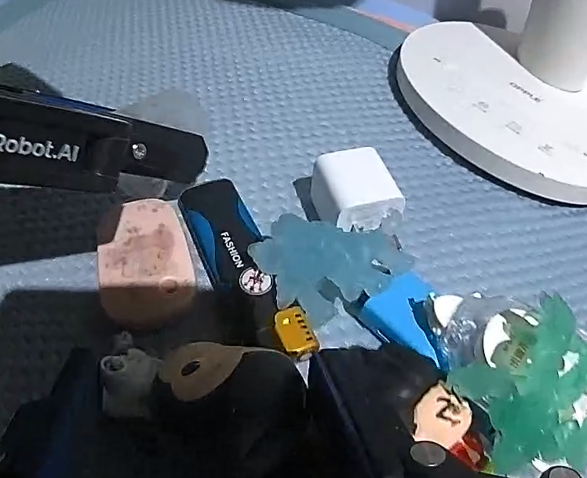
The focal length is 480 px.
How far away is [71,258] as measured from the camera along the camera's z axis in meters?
0.172

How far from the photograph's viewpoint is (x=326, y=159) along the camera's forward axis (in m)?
0.177

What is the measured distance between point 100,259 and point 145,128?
5.1 cm

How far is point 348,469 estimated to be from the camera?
0.081m

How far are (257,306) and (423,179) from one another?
102 millimetres

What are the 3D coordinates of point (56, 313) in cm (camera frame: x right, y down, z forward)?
(-8.4, 2.7, 15.7)

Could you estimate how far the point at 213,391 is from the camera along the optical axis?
96 mm

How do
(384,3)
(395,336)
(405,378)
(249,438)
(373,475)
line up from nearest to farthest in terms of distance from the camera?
1. (373,475)
2. (249,438)
3. (405,378)
4. (395,336)
5. (384,3)

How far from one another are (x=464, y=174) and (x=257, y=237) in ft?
0.351

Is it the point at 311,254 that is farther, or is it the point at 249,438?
the point at 311,254

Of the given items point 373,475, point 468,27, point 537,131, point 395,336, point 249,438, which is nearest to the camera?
point 373,475

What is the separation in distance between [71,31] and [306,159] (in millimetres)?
194

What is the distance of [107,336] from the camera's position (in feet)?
0.506

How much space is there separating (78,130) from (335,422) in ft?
0.269

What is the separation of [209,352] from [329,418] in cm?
3.2

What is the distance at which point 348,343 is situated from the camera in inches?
6.28

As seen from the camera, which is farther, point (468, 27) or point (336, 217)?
point (468, 27)

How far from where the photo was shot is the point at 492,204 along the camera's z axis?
0.671ft

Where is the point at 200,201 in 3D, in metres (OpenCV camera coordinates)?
(-0.035, -0.014, 0.181)

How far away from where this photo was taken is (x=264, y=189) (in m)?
0.201

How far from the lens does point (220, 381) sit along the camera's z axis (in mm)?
97

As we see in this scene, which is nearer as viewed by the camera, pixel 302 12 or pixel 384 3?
pixel 302 12

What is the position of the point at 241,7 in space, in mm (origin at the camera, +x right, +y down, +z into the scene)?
(-30, -156, 300)
